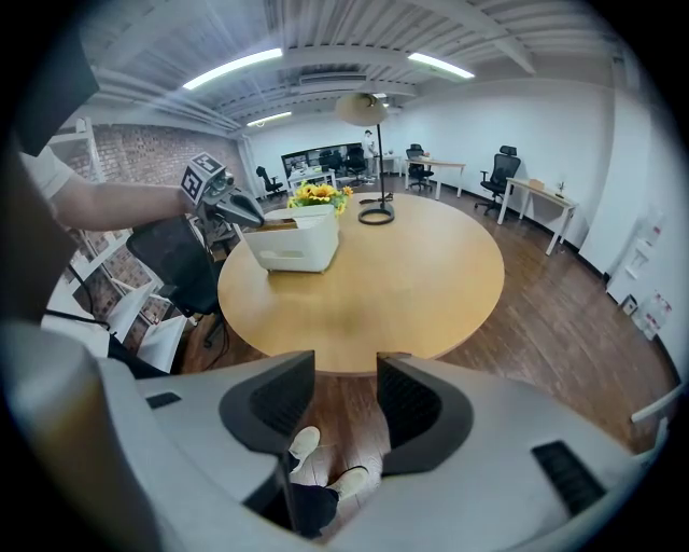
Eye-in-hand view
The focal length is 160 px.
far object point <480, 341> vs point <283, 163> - point <283, 163>
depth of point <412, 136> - 357.0 centimetres
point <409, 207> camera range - 63.1 centimetres
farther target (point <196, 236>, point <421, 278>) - point <196, 236>
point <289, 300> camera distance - 32.2 centimetres
